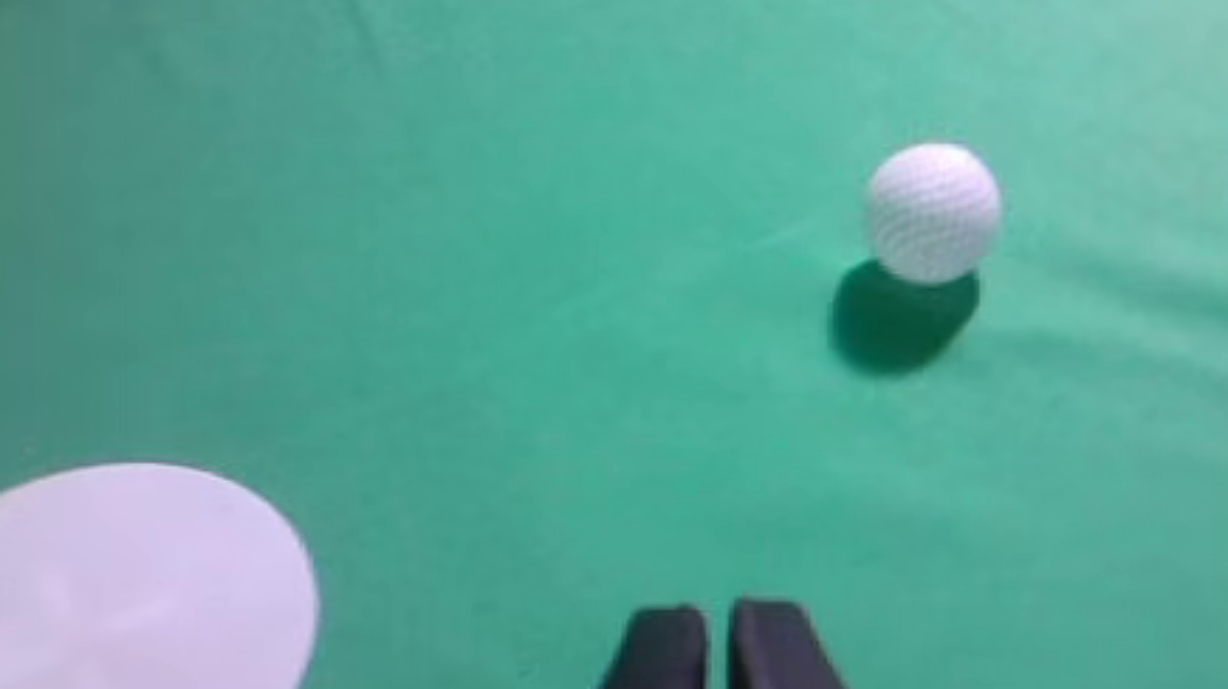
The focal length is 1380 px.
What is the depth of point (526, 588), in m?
0.36
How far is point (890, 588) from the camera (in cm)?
34.1
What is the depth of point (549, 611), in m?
0.35
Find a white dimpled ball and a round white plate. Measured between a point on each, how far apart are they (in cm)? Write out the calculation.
White dimpled ball: at (932, 196), depth ≈ 38.1 cm
Round white plate: at (91, 645), depth ≈ 35.2 cm
Offset in the image plane ≈ 24.6 cm
Depth offset = 38.1 − 35.2 = 2.9 cm
Straight-line distance = √(offset in the image plane² + depth offset²) = √(24.6² + 2.9²) = 24.8 cm
